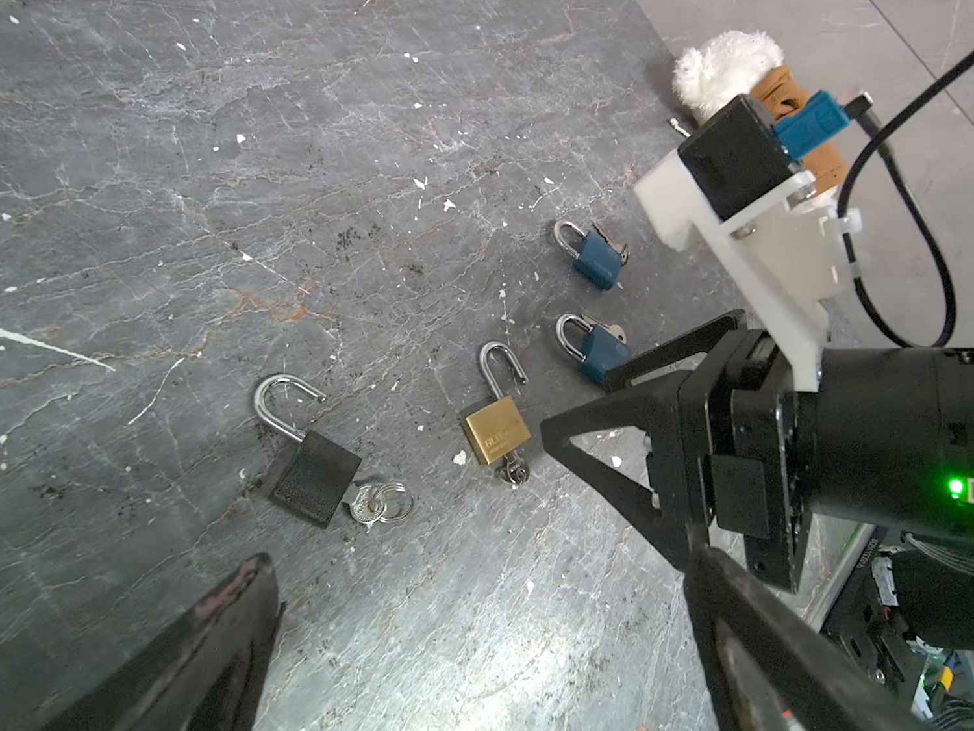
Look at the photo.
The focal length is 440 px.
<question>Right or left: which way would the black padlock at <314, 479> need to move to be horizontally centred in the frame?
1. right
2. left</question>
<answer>1.</answer>
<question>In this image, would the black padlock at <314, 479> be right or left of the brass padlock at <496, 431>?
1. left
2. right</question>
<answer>1.</answer>
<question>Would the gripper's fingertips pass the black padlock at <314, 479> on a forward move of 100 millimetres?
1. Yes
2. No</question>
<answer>1.</answer>
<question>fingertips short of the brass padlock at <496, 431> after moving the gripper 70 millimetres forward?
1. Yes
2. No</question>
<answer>1.</answer>
